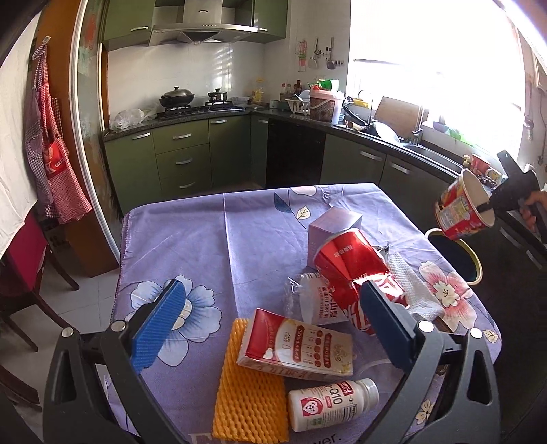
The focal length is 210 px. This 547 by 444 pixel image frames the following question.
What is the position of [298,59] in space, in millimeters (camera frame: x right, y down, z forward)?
(274, -1662, 1642)

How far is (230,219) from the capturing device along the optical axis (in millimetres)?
428

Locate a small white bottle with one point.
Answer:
(332,403)

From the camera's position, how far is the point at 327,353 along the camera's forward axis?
7.08 inches

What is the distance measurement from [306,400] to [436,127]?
155.7 cm

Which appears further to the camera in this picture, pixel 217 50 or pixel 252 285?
pixel 217 50

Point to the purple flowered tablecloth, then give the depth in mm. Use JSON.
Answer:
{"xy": [205, 239], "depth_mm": 372}

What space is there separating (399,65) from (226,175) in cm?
180.5

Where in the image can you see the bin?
(474,263)

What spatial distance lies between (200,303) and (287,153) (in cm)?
139.4

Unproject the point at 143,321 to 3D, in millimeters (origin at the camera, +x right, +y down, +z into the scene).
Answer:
(-51, 39, 66)

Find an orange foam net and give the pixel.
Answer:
(246, 393)

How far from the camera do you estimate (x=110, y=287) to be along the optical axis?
3.352 ft

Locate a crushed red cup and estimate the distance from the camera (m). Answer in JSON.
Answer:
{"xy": [352, 270], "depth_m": 0.190}

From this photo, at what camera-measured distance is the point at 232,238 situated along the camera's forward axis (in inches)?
14.97

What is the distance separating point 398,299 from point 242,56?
100.12 inches

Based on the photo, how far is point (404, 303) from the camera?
0.171 m

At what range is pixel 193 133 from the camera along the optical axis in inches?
59.84

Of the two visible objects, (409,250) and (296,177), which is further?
(296,177)

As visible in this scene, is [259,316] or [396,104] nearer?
[259,316]

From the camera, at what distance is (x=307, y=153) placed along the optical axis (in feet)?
4.319

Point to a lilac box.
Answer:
(333, 229)

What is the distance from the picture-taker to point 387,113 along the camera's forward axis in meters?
1.195
